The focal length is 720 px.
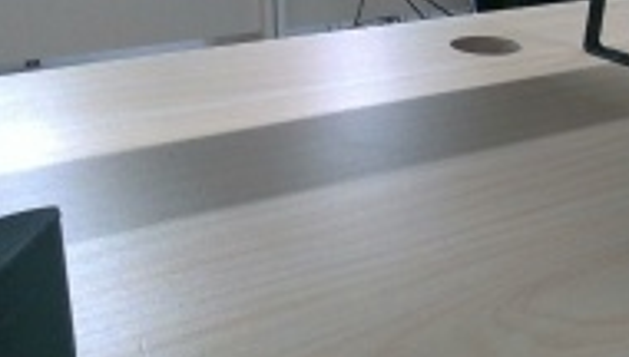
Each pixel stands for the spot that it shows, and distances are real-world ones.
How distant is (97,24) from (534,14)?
962 millimetres

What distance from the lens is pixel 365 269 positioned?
0.297m

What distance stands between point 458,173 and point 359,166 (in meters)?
0.053

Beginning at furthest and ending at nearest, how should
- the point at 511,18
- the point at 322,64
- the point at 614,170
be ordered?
the point at 511,18
the point at 322,64
the point at 614,170

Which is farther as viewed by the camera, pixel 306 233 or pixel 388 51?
pixel 388 51

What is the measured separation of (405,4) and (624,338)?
5.154 feet

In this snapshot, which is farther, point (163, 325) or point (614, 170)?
point (614, 170)

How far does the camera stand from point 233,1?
5.002 ft

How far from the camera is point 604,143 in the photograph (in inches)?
16.35

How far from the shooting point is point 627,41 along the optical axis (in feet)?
2.010

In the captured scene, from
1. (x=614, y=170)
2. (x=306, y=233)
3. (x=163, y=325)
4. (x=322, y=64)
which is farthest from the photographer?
(x=322, y=64)

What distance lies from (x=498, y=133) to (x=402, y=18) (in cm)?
139.1

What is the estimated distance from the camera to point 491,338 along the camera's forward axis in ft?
0.840

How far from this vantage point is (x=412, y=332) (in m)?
0.260

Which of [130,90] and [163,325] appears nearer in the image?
[163,325]

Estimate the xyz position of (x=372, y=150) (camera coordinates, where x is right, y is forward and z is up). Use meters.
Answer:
(0.033, 0.408, 0.016)

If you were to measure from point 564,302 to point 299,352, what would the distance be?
0.345ft

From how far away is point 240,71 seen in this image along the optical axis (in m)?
0.537

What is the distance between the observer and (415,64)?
1.825 feet

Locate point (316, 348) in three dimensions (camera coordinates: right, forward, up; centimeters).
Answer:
(0.1, 25.1, -6.0)

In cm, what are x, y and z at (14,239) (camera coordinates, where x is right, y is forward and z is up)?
(-3.6, 8.7, -0.7)

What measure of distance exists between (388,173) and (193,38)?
1206mm

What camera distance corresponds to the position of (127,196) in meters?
0.353
